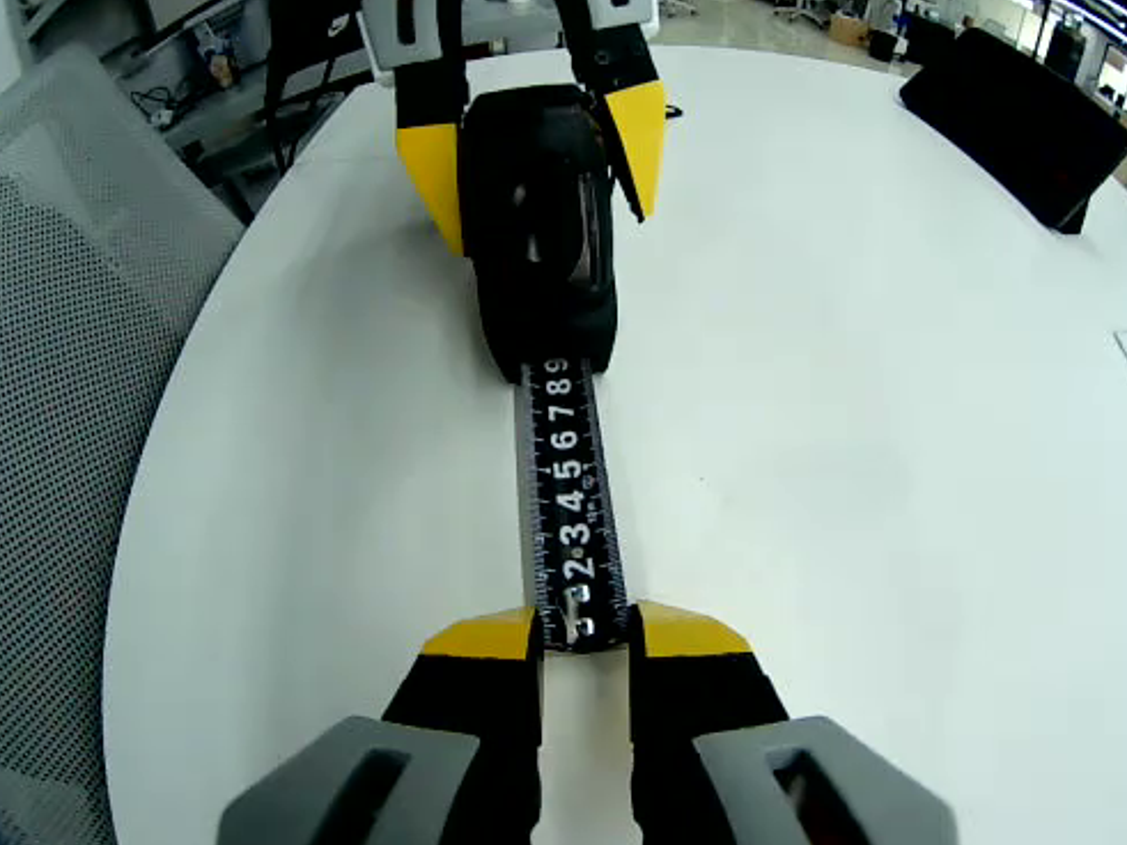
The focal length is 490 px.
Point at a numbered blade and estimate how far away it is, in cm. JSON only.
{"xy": [565, 481], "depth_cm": 13.9}
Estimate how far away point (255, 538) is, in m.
0.139
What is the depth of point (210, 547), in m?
0.136
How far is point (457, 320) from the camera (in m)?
0.194
